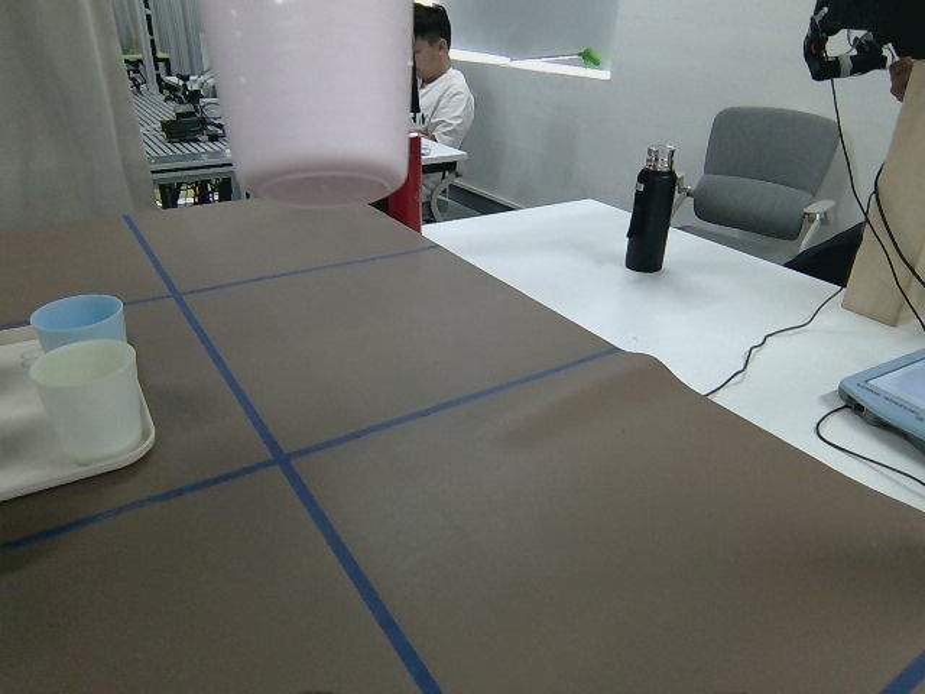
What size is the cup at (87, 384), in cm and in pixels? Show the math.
Actual size ≈ 9.8 cm
Opposite edges: (77, 343), (105, 457)
Apparent size = √((105 - 77)² + (457 - 343)²) = 117 px
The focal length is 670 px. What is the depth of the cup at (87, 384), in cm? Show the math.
Depth = focal length × actual size / apparent size = 670 × 9.8 / 117 = 56.1 cm
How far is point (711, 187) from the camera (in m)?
2.524
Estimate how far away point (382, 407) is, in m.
0.646
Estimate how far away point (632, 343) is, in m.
1.012
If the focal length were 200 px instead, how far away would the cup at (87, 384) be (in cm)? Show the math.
Depth = focal length × actual size / apparent size = 200 × 9.8 / 117 = 16.8 cm
